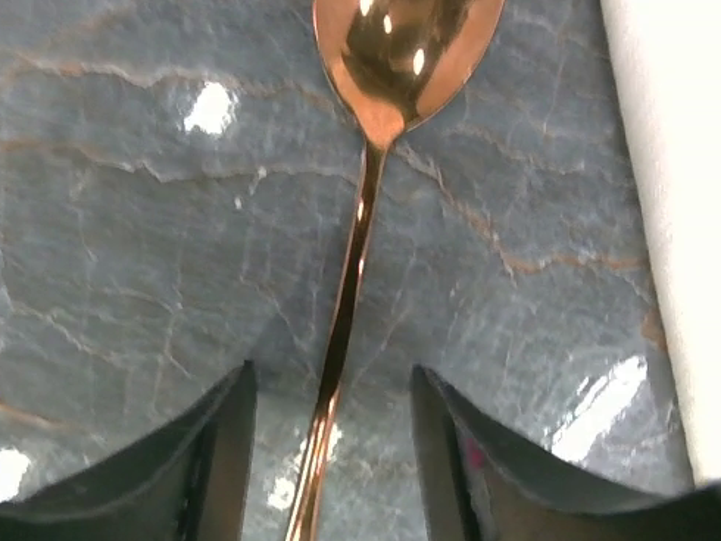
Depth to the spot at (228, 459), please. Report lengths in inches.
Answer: 4.2 in.
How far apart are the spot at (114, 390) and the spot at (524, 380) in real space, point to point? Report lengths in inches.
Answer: 4.3 in.
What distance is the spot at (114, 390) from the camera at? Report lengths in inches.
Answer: 5.9 in.
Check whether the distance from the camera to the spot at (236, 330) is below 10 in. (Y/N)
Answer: Y.
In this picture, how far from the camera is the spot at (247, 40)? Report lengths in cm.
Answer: 13.3 cm.
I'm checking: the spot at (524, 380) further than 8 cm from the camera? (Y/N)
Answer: Y.
